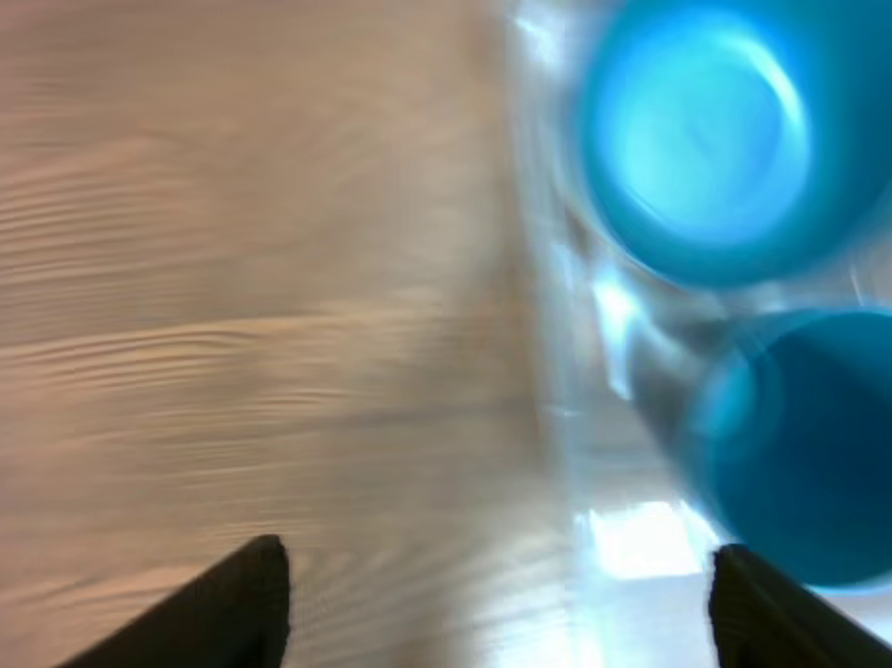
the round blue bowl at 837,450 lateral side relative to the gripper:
right
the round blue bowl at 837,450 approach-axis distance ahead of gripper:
133 mm
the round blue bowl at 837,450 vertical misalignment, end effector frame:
74 mm down
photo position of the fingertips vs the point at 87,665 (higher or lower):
higher
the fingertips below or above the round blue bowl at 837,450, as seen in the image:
below
